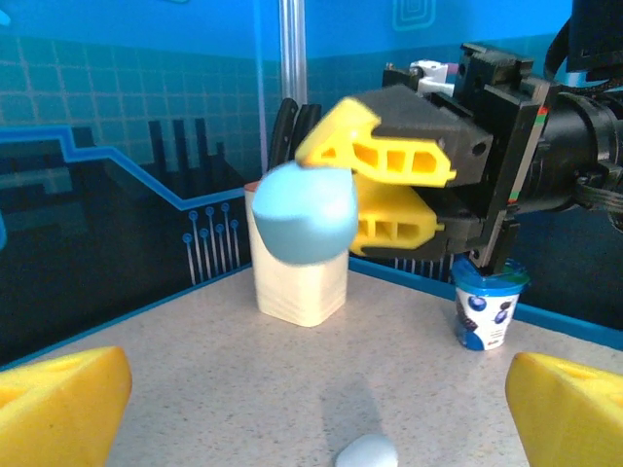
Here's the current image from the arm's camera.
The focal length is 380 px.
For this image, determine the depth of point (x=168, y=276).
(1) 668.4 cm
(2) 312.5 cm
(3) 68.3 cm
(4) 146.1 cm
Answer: 3
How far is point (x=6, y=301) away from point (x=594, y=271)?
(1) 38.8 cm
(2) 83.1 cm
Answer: 2
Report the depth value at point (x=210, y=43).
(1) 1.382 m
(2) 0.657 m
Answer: 2
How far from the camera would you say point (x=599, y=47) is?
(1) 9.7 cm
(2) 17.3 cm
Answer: 2
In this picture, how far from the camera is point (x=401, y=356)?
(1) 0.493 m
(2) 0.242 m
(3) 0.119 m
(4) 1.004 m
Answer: 1
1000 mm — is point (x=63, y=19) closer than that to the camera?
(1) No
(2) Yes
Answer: 2
